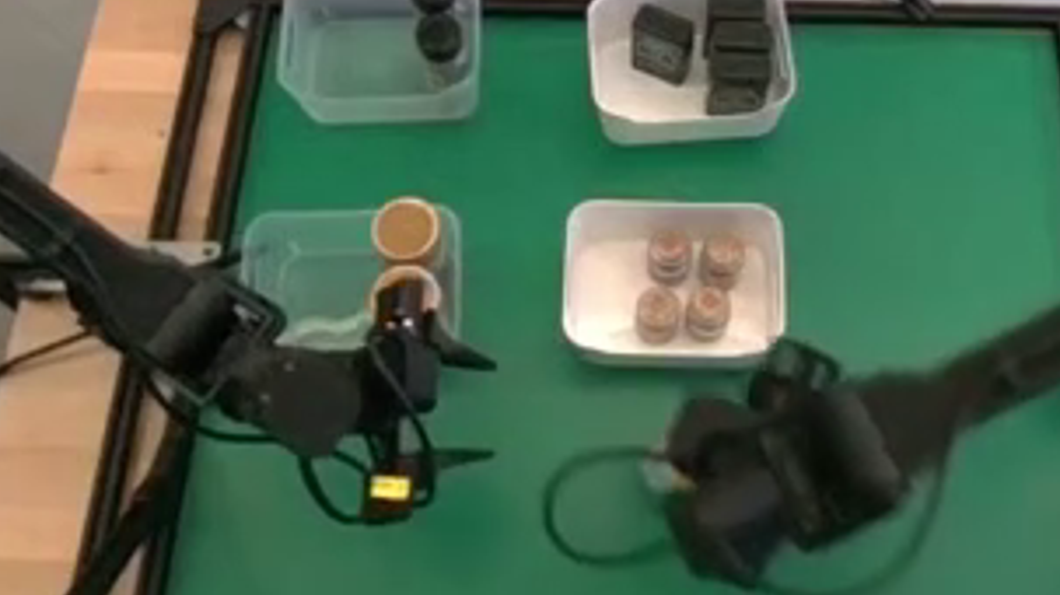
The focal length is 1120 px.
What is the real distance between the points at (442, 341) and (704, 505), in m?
0.279
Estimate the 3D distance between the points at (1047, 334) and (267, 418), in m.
0.474
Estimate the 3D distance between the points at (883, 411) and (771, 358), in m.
0.185
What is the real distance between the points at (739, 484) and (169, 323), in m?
0.386
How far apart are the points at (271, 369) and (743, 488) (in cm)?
30.2
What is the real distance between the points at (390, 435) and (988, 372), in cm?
43.3
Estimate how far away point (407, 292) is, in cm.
84.7
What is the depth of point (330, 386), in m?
0.714
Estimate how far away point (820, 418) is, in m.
0.655
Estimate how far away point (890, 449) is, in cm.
63.9
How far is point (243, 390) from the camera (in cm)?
73.0
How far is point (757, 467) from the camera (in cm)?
70.1
